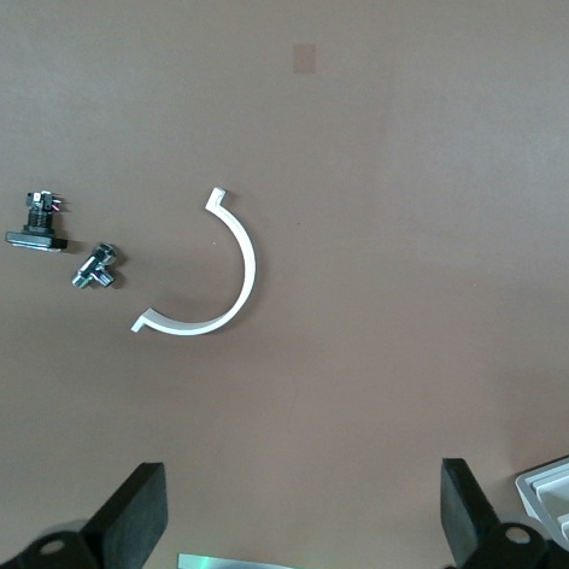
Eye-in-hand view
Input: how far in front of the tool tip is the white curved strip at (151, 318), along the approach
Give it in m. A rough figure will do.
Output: 0.38 m.
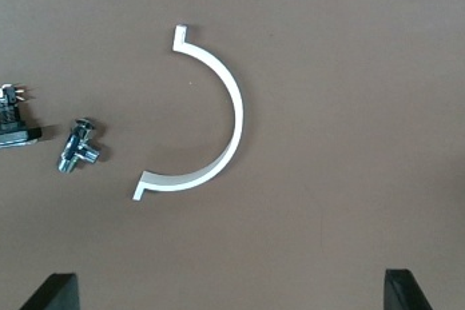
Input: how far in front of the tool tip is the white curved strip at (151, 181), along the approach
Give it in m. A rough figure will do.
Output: 0.39 m.
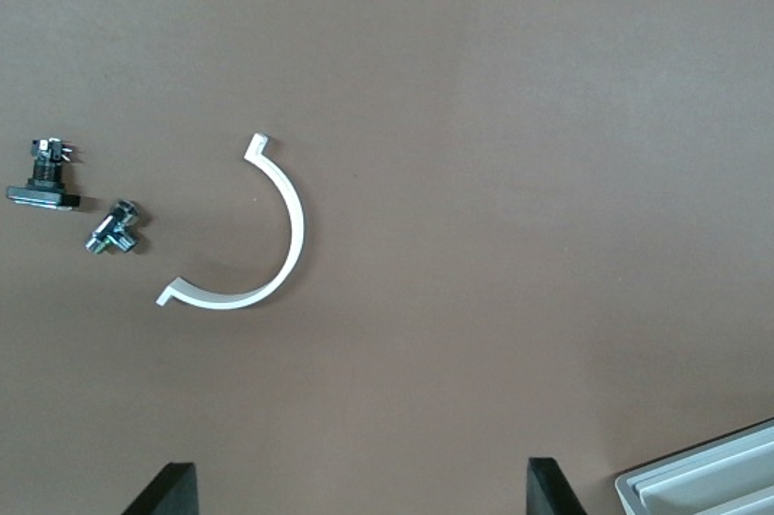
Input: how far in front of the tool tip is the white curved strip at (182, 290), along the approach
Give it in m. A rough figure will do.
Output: 0.39 m.
